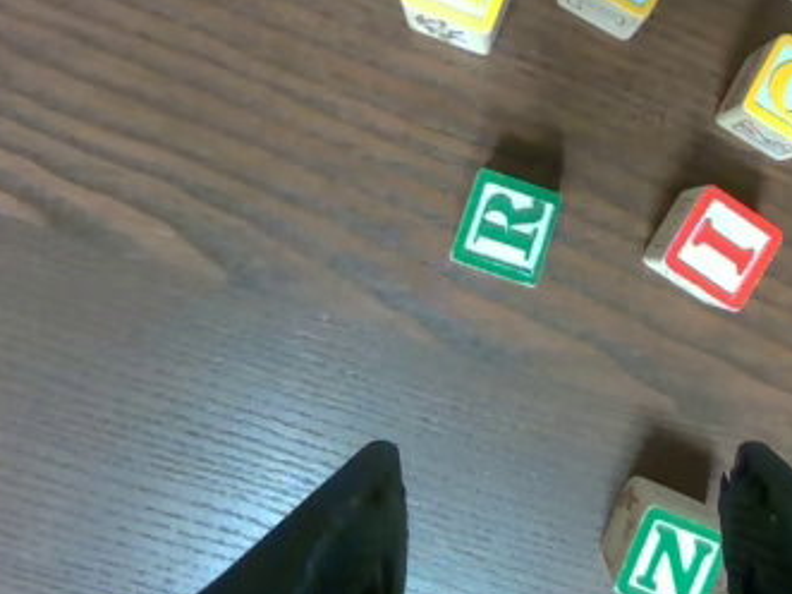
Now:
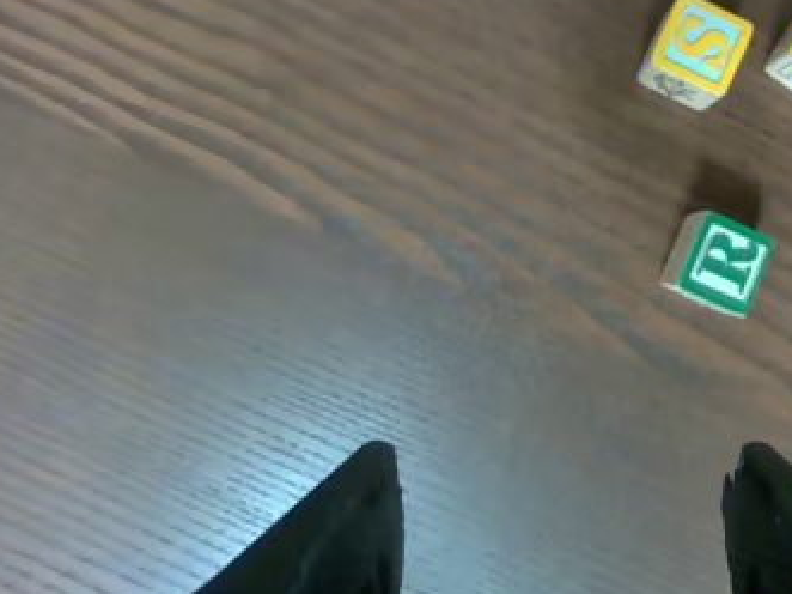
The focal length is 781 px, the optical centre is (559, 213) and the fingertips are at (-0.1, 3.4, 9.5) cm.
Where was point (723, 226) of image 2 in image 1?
[501, 185]
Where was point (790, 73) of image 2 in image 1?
[578, 1]
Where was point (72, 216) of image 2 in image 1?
out of view
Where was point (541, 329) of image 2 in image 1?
[322, 319]
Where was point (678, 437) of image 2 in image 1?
[493, 427]
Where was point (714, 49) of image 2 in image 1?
out of view
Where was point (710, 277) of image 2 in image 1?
[489, 244]
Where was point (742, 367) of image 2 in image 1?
[558, 342]
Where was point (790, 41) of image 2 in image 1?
out of view
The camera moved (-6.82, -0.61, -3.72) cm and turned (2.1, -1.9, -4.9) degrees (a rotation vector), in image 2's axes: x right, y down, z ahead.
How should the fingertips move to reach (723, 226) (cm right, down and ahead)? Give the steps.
In image 1: (501, 185)
Lens distortion: small
Corrected for the turn = (501, 185) rotated by (-2.1, 1.9, 4.9) degrees = (528, 210)
Shift in x = 528 − 723 = -195 px
Pixels from centre = 528 − 559 = -31 px
Depth = (focal length × move right − pixels from centre × move ahead) ÷ shift = (781 × (-6.82) − (-31) × (-3.72)) ÷ (-195) = (-5326.42 − 115.32) ÷ (-195) = -5441.74 ÷ (-195) = 27.9 cm
Right of the camera = (x − centre x) × depth ÷ focal length = (723 − 559) × 27.9 ÷ 781 = 5.9 cm
Down from the camera = (y − centre y) × depth ÷ focal length = (226 − 213) × 27.9 ÷ 781 = 0.5 cm
From the fingertips = (right, down, depth) − fingertips = (5.9, 0.5, 27.9) − (-0.1, 3.4, 9.5) = (6.0, -2.9, 18.4) cm
Would closing now pinch that exact spot? no
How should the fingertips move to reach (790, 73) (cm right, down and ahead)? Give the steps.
In image 1: (578, 1)
Lens distortion: small
Corrected for the turn = (578, 1) rotated by (-2.1, 1.9, 4.9) degrees = (620, 35)
Shift in x = 620 − 790 = -170 px
Pixels from centre = 620 − 559 = 61 px
Depth = (focal length × move right − pixels from centre × move ahead) ÷ shift = (781 × (-6.82) − 61 × (-3.72)) ÷ (-170) = (-5326.42 − (-226.92)) ÷ (-170) = -5099.5 ÷ (-170) = 30.0 cm
Right of the camera = (x − centre x) × depth ÷ focal length = (790 − 559) × 30.0 ÷ 781 = 8.9 cm
Down from the camera = (y − centre y) × depth ÷ focal length = (73 − 213) × 30.0 ÷ 781 = -5.4 cm
From the fingertips = (right, down, depth) − fingertips = (8.9, -5.4, 30.0) − (-0.1, 3.4, 9.5) = (9.0, -8.8, 20.5) cm
Would closing now pinch that exact spot? no
